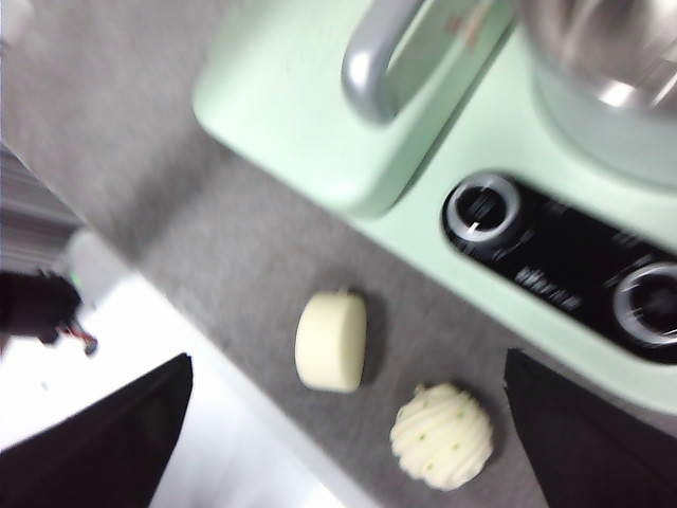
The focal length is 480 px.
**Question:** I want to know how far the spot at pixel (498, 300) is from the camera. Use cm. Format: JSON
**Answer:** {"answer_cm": 23.9}

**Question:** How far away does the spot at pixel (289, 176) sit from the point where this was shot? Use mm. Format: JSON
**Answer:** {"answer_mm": 276}

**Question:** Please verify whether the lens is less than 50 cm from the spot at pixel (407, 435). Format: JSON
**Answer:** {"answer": true}

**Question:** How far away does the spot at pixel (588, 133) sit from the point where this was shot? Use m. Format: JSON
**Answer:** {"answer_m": 0.202}

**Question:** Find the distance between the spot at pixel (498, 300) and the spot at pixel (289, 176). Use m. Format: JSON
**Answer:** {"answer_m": 0.134}

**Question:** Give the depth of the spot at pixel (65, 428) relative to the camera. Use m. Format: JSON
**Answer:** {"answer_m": 0.085}

